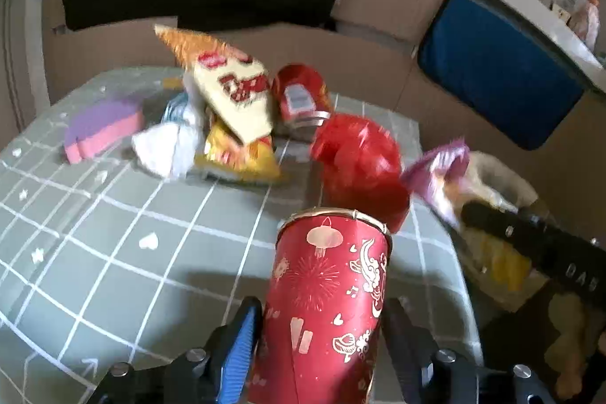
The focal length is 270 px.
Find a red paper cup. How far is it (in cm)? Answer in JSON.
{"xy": [328, 312], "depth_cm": 9.1}
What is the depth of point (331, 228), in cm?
10.5
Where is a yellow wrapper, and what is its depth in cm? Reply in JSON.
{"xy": [239, 157], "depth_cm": 21.6}
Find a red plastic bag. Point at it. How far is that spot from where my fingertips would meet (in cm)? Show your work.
Where the fingertips would meet: pixel (319, 301), depth ≈ 13.1 cm
Red plastic bag: pixel (359, 162), depth ≈ 18.3 cm
Ahead = object depth − fingertip depth = 18.3 − 13.1 = 5.2 cm
Right of the fingertips ≈ 2.7 cm
Down from the fingertips ≈ -8.2 cm
Total distance = √(ahead² + right² + down²) = √(5.2² + 2.7² + (-8.2)²) = 10.1 cm
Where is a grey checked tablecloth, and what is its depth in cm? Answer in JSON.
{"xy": [120, 241], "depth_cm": 15.7}
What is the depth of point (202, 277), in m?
0.163
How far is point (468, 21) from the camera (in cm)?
30.2
